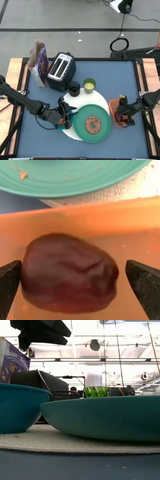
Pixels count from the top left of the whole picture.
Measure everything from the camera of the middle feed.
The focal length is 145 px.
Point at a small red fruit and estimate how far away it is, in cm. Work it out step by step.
Position in the image: (69, 273)
Opposite edges: (21, 268), (116, 279)
Apparent size = √((116 − 21)² + (279 − 268)²) = 96 px
True size ≈ 6.7 cm
Distance = focal length × true size ÷ apparent size = 145 × 6.7 ÷ 96 = 10.1 cm
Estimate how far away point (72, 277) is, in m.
0.092
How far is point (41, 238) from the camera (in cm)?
11.0
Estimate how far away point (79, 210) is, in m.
0.088
